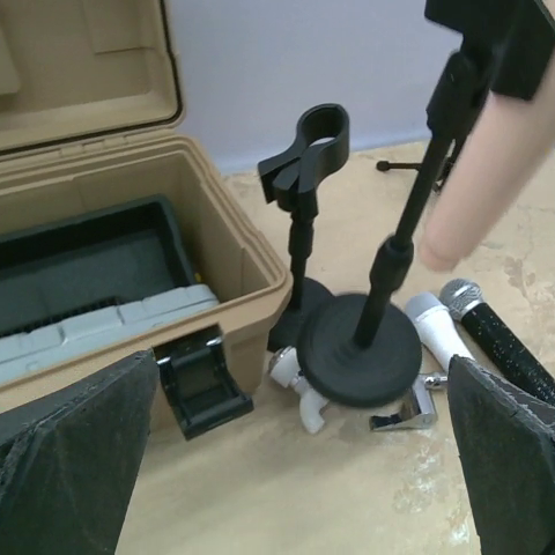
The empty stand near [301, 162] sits 28.0 centimeters from the gripper's fingertips.
